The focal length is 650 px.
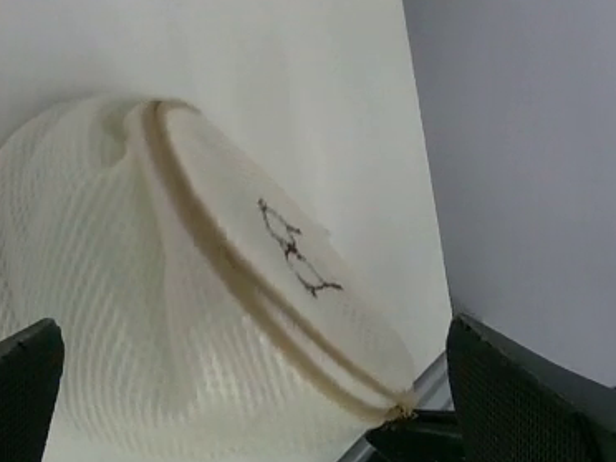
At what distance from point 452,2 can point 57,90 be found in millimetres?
515

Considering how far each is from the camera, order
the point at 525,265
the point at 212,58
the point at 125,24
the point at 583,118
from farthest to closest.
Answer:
the point at 525,265 → the point at 583,118 → the point at 212,58 → the point at 125,24

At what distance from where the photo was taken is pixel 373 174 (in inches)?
23.03

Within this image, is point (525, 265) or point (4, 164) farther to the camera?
point (525, 265)

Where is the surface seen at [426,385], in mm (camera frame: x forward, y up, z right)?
(647, -152, 116)

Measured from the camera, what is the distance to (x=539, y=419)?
3.97 inches

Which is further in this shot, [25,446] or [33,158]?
[33,158]

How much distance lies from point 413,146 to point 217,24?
0.297 metres

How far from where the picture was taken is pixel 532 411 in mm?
103

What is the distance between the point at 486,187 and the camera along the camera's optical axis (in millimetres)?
740

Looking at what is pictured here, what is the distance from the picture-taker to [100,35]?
33.4cm

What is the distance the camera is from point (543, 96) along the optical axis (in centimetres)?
68.4

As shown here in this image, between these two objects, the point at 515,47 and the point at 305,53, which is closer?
the point at 305,53

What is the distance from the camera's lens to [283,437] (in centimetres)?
23.4

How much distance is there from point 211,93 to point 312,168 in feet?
0.391

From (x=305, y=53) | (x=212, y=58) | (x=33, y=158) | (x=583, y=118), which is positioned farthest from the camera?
(x=583, y=118)

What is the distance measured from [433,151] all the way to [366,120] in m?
0.201

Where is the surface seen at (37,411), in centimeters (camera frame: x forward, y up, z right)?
(12.7, -3.7, -5.5)

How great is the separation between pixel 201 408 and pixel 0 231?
12.1cm

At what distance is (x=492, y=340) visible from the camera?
12.5cm

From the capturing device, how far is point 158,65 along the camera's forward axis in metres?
0.368

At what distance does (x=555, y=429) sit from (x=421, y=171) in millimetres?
594

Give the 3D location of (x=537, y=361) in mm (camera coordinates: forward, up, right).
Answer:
(114, -23, 39)
